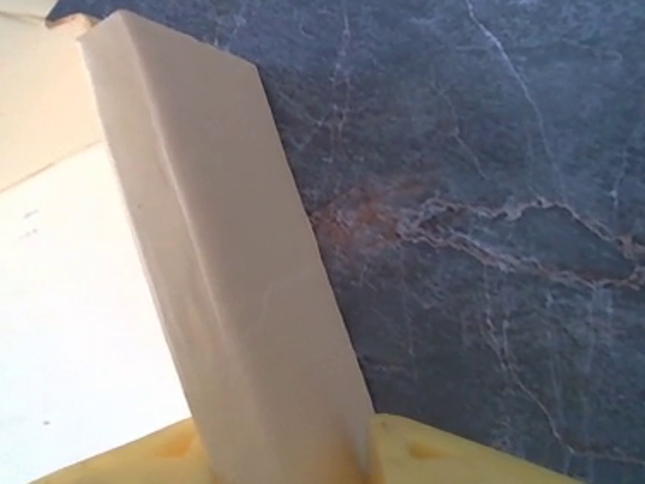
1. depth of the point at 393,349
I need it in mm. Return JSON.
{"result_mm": 110}
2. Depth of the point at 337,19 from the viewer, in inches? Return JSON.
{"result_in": 4.2}
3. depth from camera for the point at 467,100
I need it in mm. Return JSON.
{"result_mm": 100}
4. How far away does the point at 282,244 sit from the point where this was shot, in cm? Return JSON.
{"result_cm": 9.9}
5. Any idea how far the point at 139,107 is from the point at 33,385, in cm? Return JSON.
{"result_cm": 9.0}
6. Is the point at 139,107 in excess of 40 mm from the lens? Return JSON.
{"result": true}
